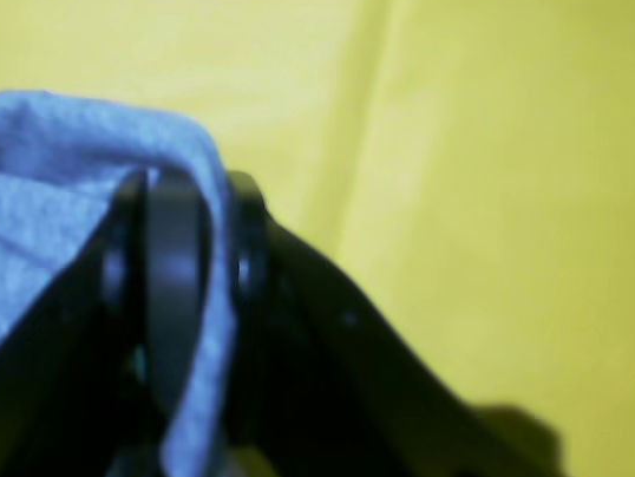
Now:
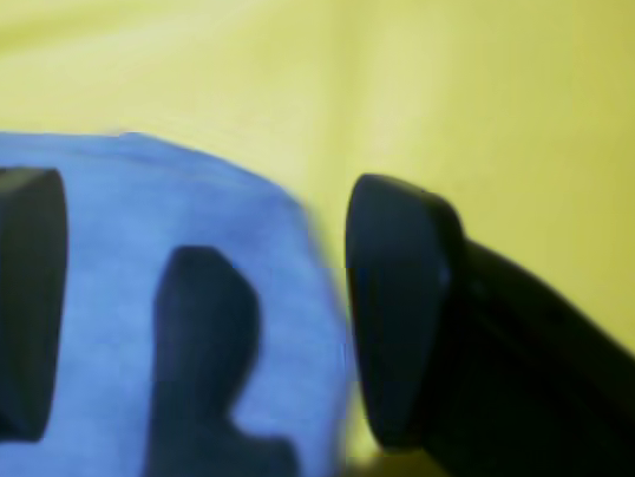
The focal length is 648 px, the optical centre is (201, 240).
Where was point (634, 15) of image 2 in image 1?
[591, 140]
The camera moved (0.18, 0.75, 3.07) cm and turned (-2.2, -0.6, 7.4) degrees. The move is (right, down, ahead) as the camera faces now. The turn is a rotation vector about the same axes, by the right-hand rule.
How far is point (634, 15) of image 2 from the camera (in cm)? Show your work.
Match in image 1: (591, 140)
Lens distortion: small
Without the rotation = (591, 140) rotated by (2.2, 0.6, -7.4) degrees = (586, 63)
Disparity in x = 586 - 634 = -48 px
Pixels from centre = 586 - 201 = 385 px
Depth = (focal length * move right - pixels from centre * move ahead) / disparity = (648 * 0.18 - 385 * 3.07) / (-48) = (116.64 - 1181.95) / (-48) = -1065.31 / (-48) = 22.2 cm
